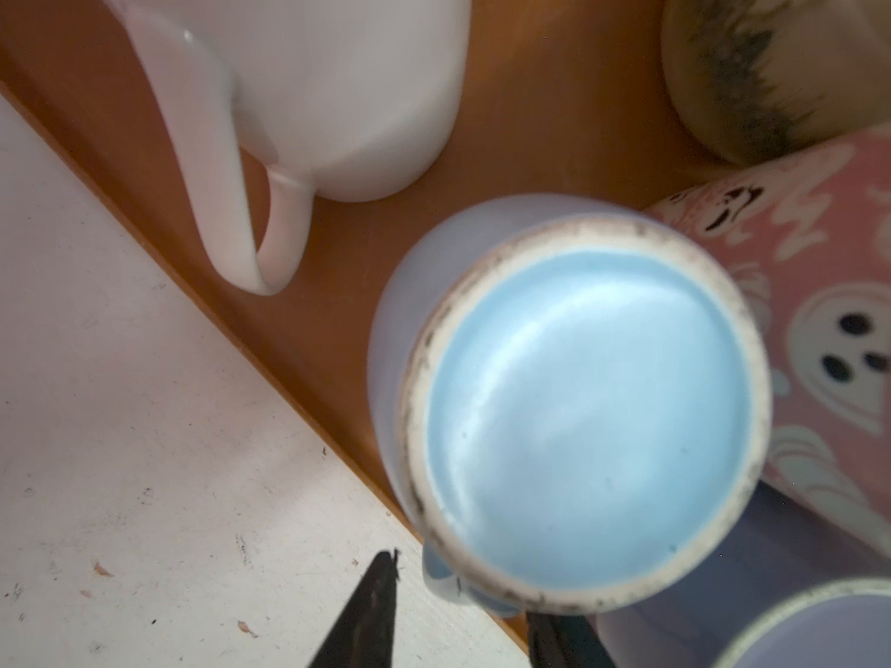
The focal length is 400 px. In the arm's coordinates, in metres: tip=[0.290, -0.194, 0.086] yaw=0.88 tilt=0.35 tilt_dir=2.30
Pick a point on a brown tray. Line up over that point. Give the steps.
Brown tray: pixel (565, 123)
Going straight down, the gripper lands at: (445, 457)
Gap right in the picture ~ 0.046 m
Gap up in the picture ~ 0.123 m
Picture right, in the arm's axes = (cos(yaw), sin(yaw)) = (cos(0.88), sin(0.88)) = (0.637, 0.771)
Picture up, in the arm's axes = (-sin(yaw), cos(yaw)) = (-0.771, 0.637)
Move = gap right * picture right + gap up * picture up = 0.046 * (0.637, 0.771) + 0.123 * (-0.771, 0.637) = (-0.066, 0.114) m
New position = tip + move = (0.290, -0.194) + (-0.066, 0.114) = (0.224, -0.080) m
Distance to move = sqrt((-0.066)**2 + 0.114**2) = 0.132 m
Already lined up (within 0.02 m)? 0.132 >= 0.02, so no
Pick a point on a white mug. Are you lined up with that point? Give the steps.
White mug: pixel (322, 83)
Going straight down, the gripper lands at: (445, 457)
Gap right in the picture ~ -0.024 m
Gap up in the picture ~ 0.100 m
Picture right, in the arm's axes = (cos(yaw), sin(yaw)) = (cos(0.88), sin(0.88)) = (0.637, 0.771)
Picture up, in the arm's axes = (-sin(yaw), cos(yaw)) = (-0.771, 0.637)
Move = gap right * picture right + gap up * picture up = -0.024 * (0.637, 0.771) + 0.100 * (-0.771, 0.637) = (-0.092, 0.045) m
New position = tip + move = (0.290, -0.194) + (-0.092, 0.045) = (0.198, -0.149) m
Distance to move = sqrt((-0.092)**2 + 0.045**2) = 0.102 m
Lined up (within 0.02 m)? 0.102 >= 0.02, so no
